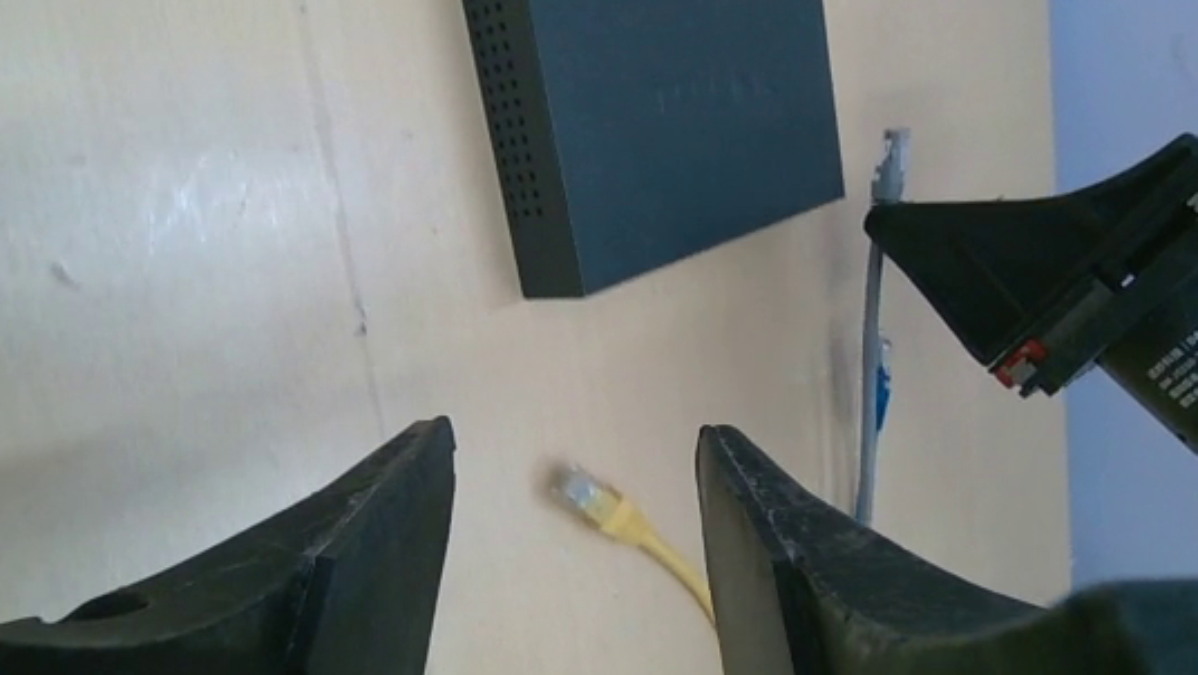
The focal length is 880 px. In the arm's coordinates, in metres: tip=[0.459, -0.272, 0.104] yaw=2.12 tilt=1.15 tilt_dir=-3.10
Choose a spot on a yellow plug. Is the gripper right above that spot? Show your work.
Yellow plug: pixel (582, 492)
Going straight down, the gripper lands at: (313, 421)
Error right in the picture ≈ 0.092 m
Error up in the picture ≈ -0.027 m
Picture right, in the arm's axes = (cos(yaw), sin(yaw)) = (cos(2.12), sin(2.12)) = (-0.522, 0.853)
Picture up, in the arm's axes = (-sin(yaw), cos(yaw)) = (-0.853, -0.522)
Move = error right × picture right + error up × picture up = 0.092 × (-0.522, 0.853) + (-0.027) × (-0.853, -0.522) = (-0.025, 0.093) m
Goal = tip + move = (0.459, -0.272) + (-0.025, 0.093) = (0.434, -0.179) m
Length of the move = √((-0.025)² + 0.093²) = 0.096 m
Lined up (within 0.02 m)? 0.096 ≥ 0.02, so no
